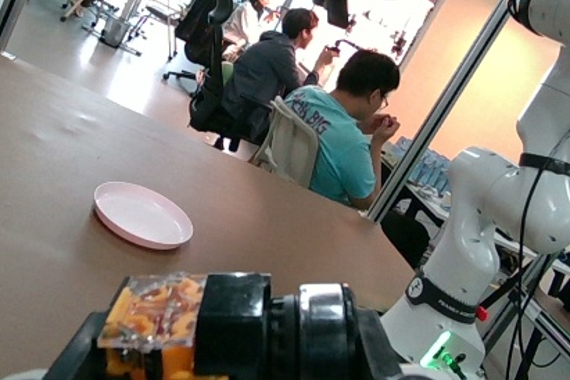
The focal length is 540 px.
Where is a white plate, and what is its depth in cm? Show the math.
Location: (132, 210)
Edges: (94, 192), (187, 239)
Span in pixels = sqrt((187 - 94)^2 + (239 - 192)^2) = 104 px
True span ≈ 18.1 cm
Distance from the camera = focal length * true span / span in pixels = 540 * 18.1 / 104 = 94.0 cm
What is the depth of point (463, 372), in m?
0.93
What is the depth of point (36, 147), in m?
1.04
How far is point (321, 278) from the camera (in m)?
1.12
